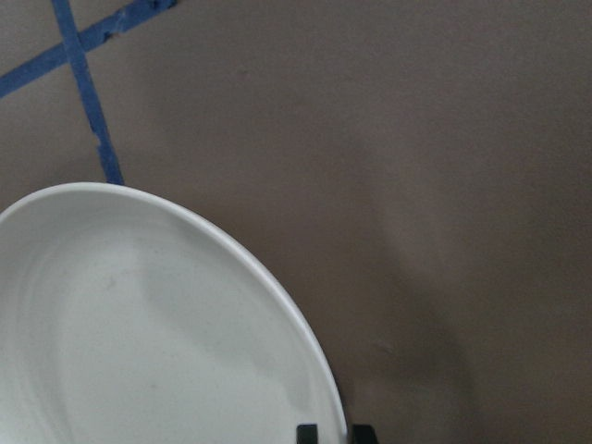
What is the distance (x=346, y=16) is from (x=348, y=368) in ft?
0.457

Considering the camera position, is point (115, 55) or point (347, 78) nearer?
point (347, 78)

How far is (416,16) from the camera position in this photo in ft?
0.494

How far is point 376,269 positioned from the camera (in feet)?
0.555

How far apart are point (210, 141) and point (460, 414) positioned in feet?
0.494

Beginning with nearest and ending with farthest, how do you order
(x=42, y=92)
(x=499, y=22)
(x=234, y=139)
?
(x=499, y=22)
(x=234, y=139)
(x=42, y=92)

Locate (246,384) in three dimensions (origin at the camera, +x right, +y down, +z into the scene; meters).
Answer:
(-0.023, 0.073, 0.190)

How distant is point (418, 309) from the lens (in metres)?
0.166

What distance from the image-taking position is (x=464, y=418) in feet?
0.549

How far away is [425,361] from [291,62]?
12.9 centimetres

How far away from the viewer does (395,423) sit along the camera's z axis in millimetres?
177

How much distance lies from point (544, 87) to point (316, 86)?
79 millimetres

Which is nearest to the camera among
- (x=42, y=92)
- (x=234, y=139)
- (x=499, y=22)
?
(x=499, y=22)

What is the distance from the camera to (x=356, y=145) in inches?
6.47

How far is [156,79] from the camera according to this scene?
7.41 inches

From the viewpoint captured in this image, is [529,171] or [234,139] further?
[234,139]

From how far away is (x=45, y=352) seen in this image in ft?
0.750

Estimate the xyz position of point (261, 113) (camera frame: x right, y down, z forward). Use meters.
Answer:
(-0.015, -0.044, 0.175)

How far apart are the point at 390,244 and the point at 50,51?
0.602 ft

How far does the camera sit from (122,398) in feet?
0.715

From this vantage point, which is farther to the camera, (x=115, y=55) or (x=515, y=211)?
(x=115, y=55)

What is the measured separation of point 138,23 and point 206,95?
46 mm

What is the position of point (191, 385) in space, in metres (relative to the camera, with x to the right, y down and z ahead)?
(-0.050, 0.077, 0.201)
